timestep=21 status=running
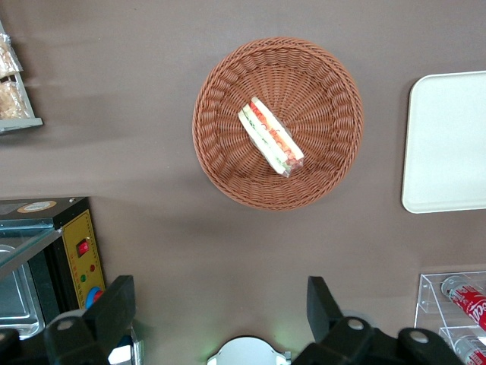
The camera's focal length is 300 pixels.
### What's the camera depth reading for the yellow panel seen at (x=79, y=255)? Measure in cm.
56.0 cm

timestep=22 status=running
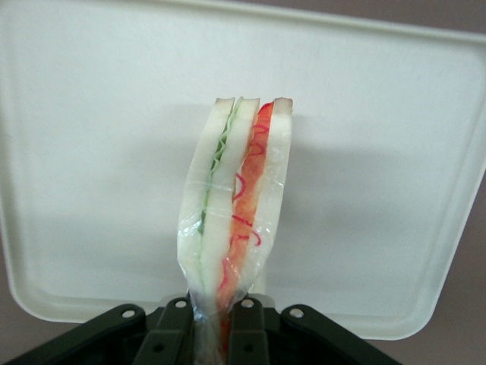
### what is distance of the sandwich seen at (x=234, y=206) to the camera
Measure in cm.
13.0 cm

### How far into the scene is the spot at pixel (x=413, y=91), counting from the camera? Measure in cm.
22.5 cm

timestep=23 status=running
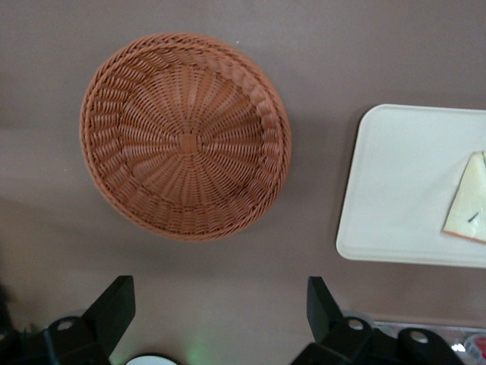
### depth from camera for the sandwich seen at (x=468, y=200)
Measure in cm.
46.9 cm

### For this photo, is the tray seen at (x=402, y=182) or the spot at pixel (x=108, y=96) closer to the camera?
the spot at pixel (x=108, y=96)

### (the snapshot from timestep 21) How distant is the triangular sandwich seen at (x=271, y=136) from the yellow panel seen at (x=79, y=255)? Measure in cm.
42.4 cm

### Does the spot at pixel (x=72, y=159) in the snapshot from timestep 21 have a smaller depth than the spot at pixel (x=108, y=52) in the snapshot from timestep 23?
nope

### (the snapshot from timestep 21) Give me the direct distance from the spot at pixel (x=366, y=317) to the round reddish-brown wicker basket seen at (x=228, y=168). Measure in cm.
47.5 cm

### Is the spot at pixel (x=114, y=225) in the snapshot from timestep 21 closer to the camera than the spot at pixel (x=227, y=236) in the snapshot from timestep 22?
nope

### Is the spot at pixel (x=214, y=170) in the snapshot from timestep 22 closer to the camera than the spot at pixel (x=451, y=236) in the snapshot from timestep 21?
yep

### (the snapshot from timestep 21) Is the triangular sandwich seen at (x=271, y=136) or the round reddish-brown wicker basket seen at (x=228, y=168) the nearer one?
the triangular sandwich

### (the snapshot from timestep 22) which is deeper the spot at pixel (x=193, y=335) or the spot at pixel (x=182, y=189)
the spot at pixel (x=182, y=189)

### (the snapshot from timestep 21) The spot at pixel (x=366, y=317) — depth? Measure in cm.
68.1 cm

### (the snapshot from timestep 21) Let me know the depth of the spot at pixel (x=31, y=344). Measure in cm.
10.2 cm

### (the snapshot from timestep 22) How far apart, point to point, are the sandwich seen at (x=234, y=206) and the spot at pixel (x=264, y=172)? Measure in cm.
2.2 cm

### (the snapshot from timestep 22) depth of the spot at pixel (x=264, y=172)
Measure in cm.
13.8 cm

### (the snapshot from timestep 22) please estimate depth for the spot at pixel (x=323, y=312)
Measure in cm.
28.5 cm

